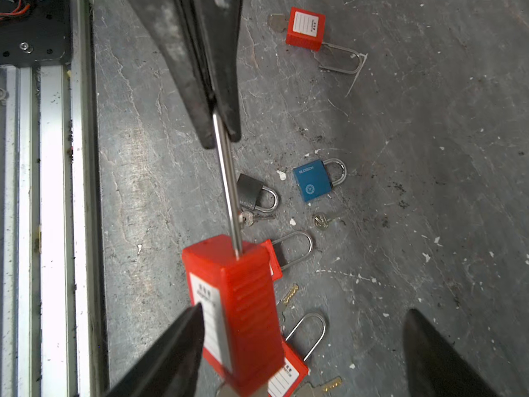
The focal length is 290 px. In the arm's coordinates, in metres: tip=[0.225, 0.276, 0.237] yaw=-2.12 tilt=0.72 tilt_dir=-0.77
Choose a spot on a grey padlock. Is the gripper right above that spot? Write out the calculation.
Grey padlock: pixel (251, 192)
Going straight down, the gripper lands at: (261, 257)
Gap right in the picture ≈ -0.013 m
Gap up in the picture ≈ 0.065 m
Picture right, in the arm's axes = (cos(yaw), sin(yaw)) = (cos(-2.12), sin(-2.12)) = (-0.522, -0.853)
Picture up, in the arm's axes = (-sin(yaw), cos(yaw)) = (0.853, -0.522)
Move = gap right * picture right + gap up * picture up = -0.013 * (-0.522, -0.853) + 0.065 * (0.853, -0.522) = (0.062, -0.023) m
New position = tip + move = (0.225, 0.276) + (0.062, -0.023) = (0.287, 0.253) m
Length of the move = sqrt(0.062^2 + (-0.023)^2) = 0.066 m
Lined up (within 0.02 m)? 0.066 >= 0.02, so no
